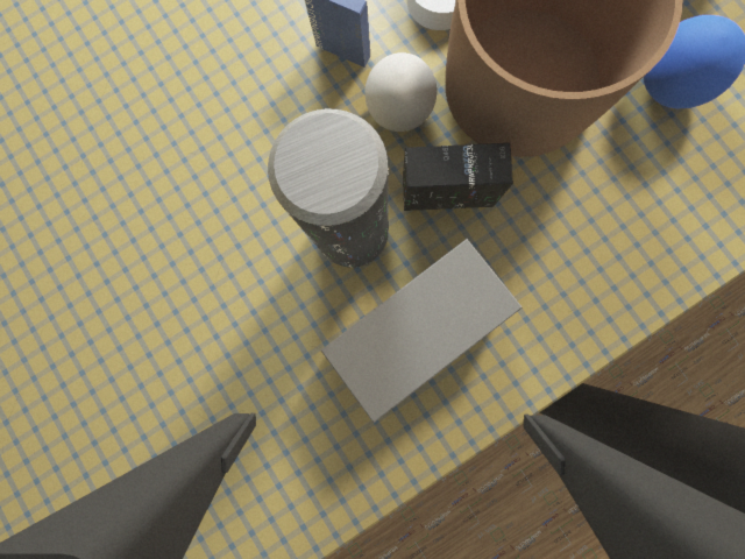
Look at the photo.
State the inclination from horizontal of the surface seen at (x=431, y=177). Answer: around 0 degrees
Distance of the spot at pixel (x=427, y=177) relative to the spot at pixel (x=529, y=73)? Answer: around 131 mm
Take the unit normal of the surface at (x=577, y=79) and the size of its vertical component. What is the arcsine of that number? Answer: around 90 degrees
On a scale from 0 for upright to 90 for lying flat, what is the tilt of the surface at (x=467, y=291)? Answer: around 90 degrees
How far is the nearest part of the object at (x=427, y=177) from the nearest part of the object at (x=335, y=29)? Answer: around 92 mm
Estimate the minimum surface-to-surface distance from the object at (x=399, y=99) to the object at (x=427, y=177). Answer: around 26 mm
